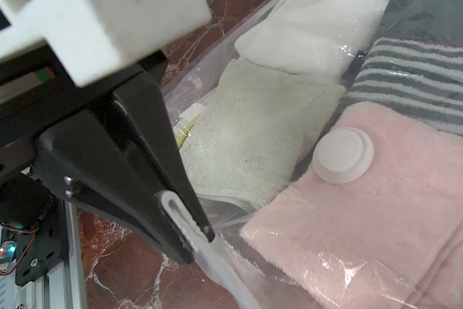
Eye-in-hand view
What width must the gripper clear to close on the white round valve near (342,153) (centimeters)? About 5.1cm.
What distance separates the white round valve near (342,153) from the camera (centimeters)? About 27.0cm.
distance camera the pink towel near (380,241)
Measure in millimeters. About 223mm.
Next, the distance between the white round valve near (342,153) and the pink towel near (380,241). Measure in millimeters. About 77mm.
